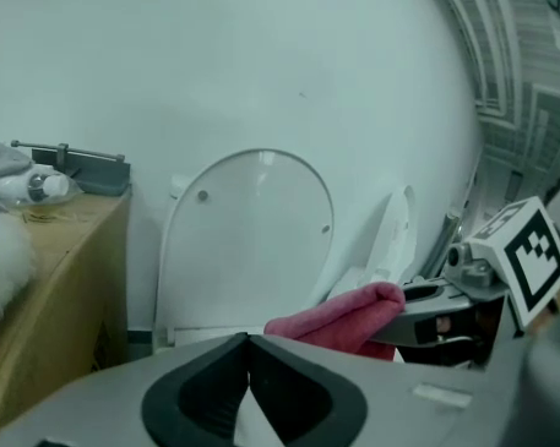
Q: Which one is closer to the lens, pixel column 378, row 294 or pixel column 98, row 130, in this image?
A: pixel column 378, row 294
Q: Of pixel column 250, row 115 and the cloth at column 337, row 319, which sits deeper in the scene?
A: pixel column 250, row 115
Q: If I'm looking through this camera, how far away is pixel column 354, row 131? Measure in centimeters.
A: 69.3
